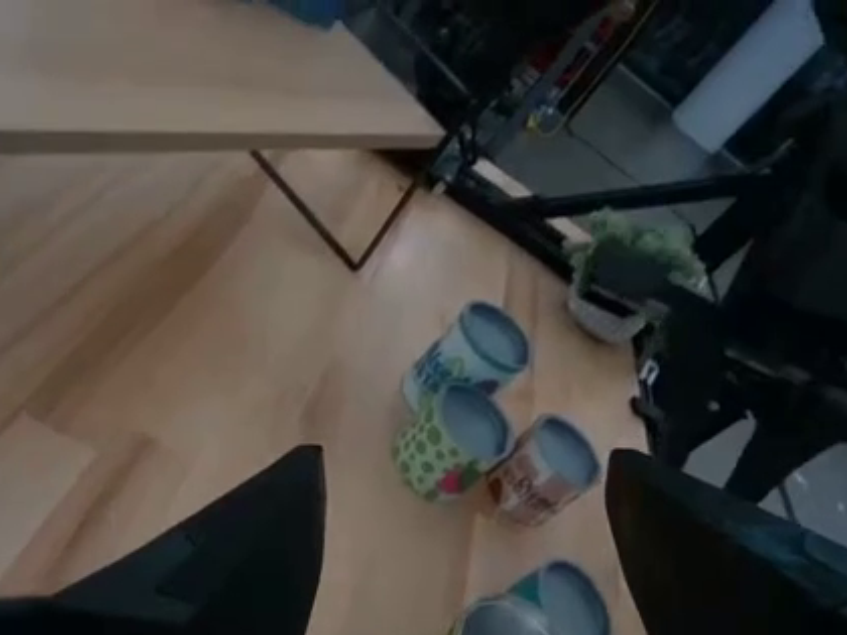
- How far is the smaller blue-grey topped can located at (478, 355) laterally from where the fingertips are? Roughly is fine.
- Should be 3 centimetres to the right.
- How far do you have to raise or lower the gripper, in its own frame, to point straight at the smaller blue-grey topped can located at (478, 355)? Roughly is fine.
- You'd move 9 centimetres down.
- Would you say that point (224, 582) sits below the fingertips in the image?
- Yes.
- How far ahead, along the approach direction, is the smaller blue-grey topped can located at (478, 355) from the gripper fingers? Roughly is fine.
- Looks like 34 centimetres.
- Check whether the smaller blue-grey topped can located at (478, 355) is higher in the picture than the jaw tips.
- Yes.
